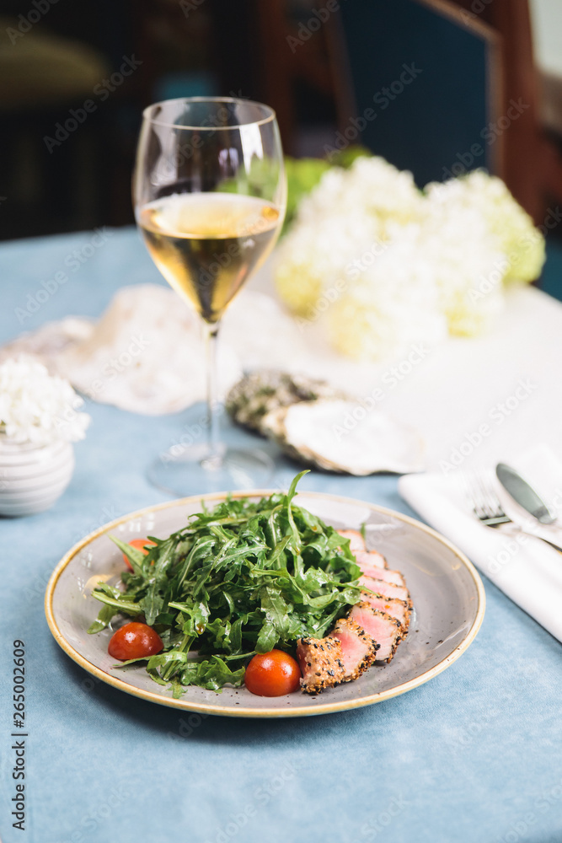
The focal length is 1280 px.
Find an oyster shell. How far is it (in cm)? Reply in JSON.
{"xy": [345, 437], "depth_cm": 88.5}
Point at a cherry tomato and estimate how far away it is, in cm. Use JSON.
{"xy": [272, 674], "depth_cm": 61.2}
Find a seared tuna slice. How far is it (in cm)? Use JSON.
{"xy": [354, 647], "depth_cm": 62.4}
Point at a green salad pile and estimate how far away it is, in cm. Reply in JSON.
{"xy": [234, 587], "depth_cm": 64.6}
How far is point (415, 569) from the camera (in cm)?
70.7
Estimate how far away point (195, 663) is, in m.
0.630
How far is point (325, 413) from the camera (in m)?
0.897
